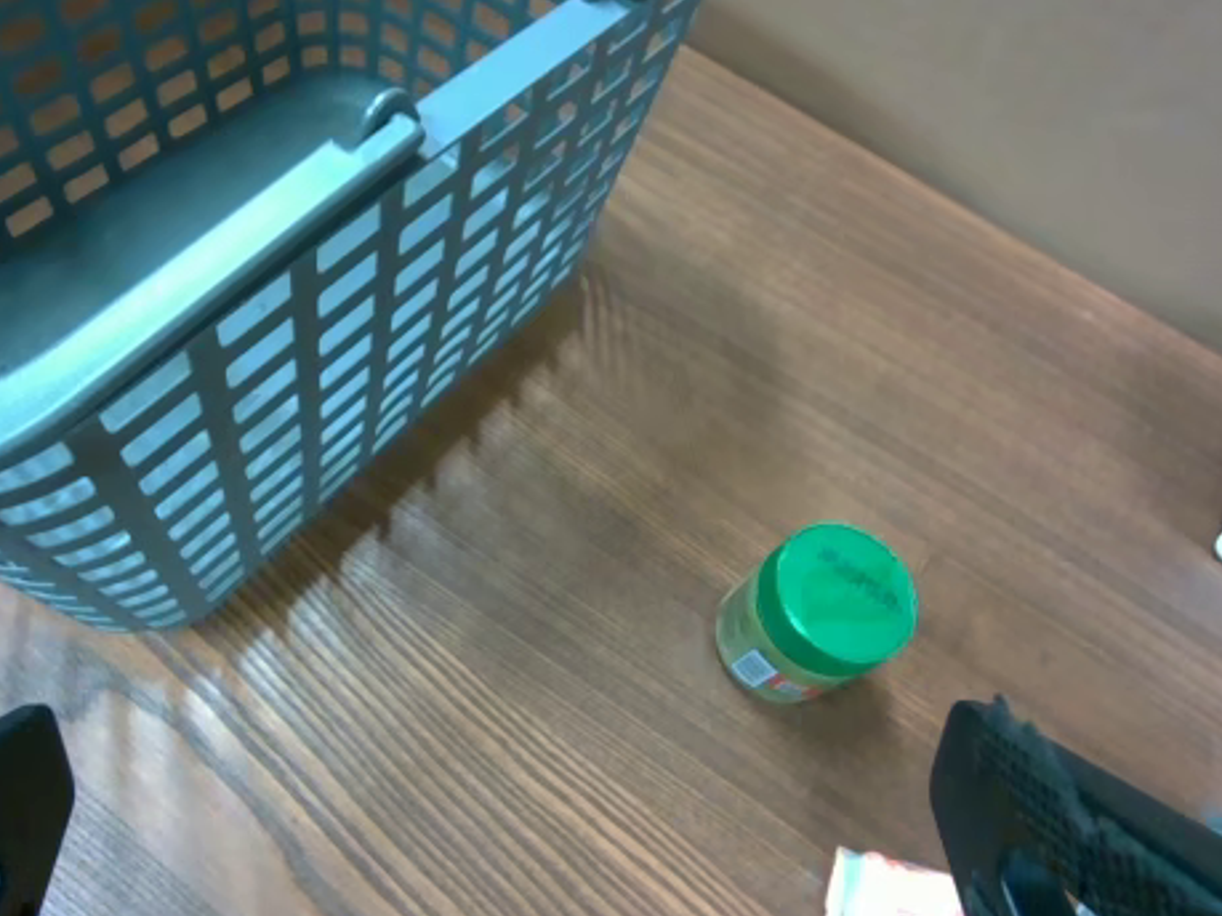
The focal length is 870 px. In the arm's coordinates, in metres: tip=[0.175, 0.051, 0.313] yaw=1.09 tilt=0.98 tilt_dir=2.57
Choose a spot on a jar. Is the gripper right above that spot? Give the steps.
Jar: pixel (818, 616)
Spot straight below the gripper: (404, 886)
Error right in the image ~ 0.171 m
Error up in the image ~ 0.103 m
Image right, in the arm's axes = (cos(yaw), sin(yaw)) = (cos(1.09), sin(1.09)) = (0.462, 0.887)
Image up, in the arm's axes = (-sin(yaw), cos(yaw)) = (-0.887, 0.462)
Move = error right * image right + error up * image up = 0.171 * (0.462, 0.887) + 0.103 * (-0.887, 0.462) = (-0.012, 0.199) m
Goal = tip + move = (0.175, 0.051) + (-0.012, 0.199) = (0.163, 0.250) m
Length of the move = sqrt((-0.012)**2 + 0.199**2) = 0.199 m
Lined up (within 0.02 m)? 0.199 >= 0.02, so no
